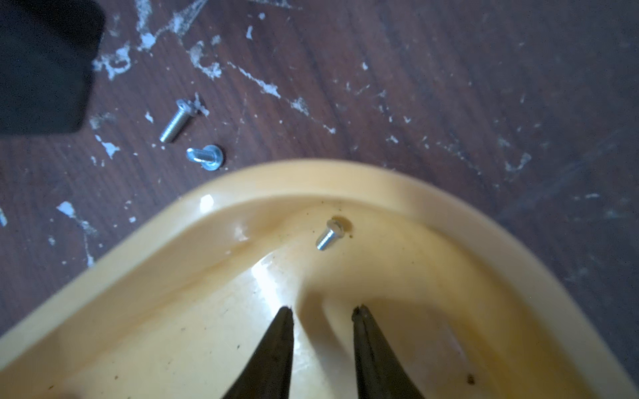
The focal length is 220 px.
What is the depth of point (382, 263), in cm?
9.9
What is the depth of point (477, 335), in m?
0.10
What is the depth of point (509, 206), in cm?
9.1
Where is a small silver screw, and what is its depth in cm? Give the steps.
Pixel: (187, 110)
Edge pixels: (170, 142), (189, 100)
Span in the image = sqrt((189 - 170)^2 + (142 - 100)^2) = 46 px
True span ≈ 2.2 cm
Distance from the camera = focal length * true span / span in the image = 220 * 2.2 / 46 = 10.5 cm
